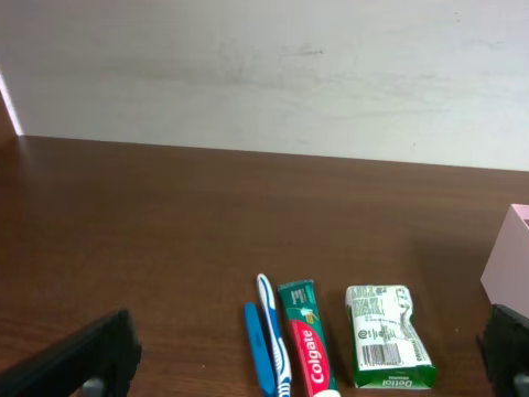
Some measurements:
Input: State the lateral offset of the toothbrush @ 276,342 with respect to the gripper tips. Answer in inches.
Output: 1.1 inches to the left.
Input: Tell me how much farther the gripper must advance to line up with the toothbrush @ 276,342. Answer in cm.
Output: Something like 13.0 centimeters.
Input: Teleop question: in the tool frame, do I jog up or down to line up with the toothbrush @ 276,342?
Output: You'd move down.
